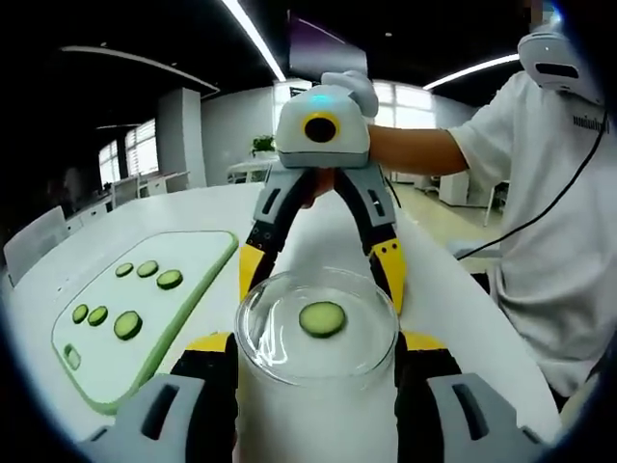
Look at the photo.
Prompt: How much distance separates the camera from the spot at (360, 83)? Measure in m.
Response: 0.129 m

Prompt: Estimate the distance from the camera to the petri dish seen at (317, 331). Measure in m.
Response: 0.122 m

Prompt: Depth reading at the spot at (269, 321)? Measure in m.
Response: 0.126 m

